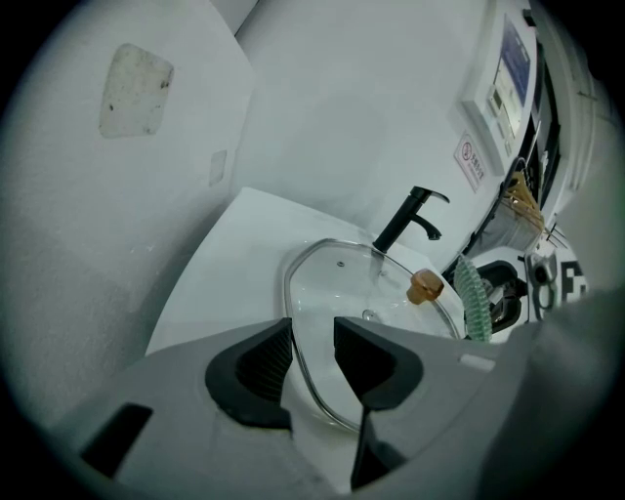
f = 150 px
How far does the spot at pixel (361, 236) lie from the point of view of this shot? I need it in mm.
362 millimetres.
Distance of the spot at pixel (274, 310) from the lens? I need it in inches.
4.9 inches.
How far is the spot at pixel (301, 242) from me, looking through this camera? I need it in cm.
23.0 centimetres.
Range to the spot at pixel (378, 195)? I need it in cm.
37.8 centimetres.
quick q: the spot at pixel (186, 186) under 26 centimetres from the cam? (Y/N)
Y.
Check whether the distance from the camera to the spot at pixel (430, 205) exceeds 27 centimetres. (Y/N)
Y.
